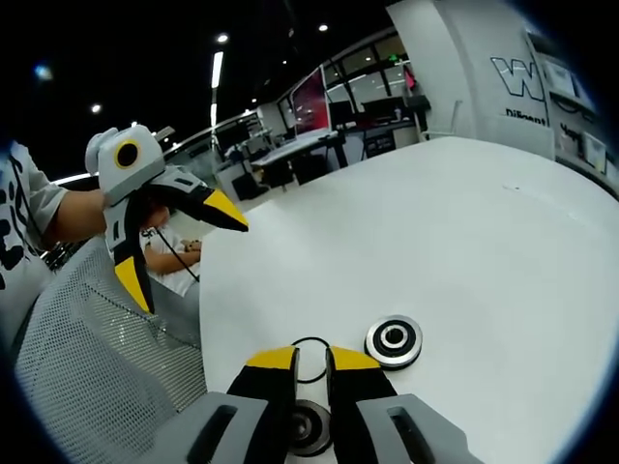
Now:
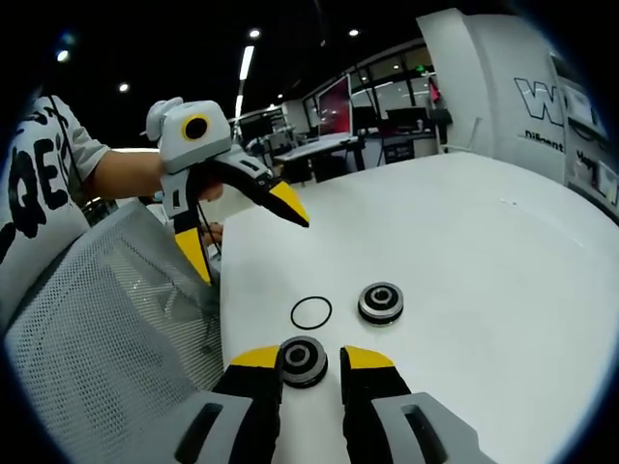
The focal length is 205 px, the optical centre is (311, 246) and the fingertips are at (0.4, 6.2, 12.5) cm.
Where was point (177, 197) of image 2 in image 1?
[117, 228]
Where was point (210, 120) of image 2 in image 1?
[140, 144]
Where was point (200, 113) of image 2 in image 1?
[130, 139]
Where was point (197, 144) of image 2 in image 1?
[132, 171]
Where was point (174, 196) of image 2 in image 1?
[114, 228]
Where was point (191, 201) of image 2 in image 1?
[129, 230]
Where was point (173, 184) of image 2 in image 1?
[114, 215]
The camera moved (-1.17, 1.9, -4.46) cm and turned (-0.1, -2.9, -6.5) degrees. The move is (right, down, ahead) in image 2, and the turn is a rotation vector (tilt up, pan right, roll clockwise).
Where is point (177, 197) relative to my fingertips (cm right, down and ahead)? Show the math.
In image 1: (117, 228)
Lens distortion: too large to triangulate
Depth ≈ 15.7 cm
Right of the camera ≈ -12.4 cm
Down from the camera ≈ -4.5 cm
From the fingertips = (right, down, depth) − fingertips = (-12.4, -4.5, 15.7) − (0.4, 6.2, 12.5) = (-12.8, -10.7, 3.2) cm
Would closing now pinch that exact spot? no
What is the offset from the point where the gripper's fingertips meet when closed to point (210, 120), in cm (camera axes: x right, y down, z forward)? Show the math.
In image 1: (140, 144)
Lens distortion: too large to triangulate
Depth ≈ 15.1 cm
Right of the camera ≈ -9.6 cm
Down from the camera ≈ -12.0 cm
From the fingertips = (right, down, depth) − fingertips = (-9.6, -12.0, 15.1) − (0.4, 6.2, 12.5) = (-10.0, -18.2, 2.6) cm
Would closing now pinch that exact spot? no
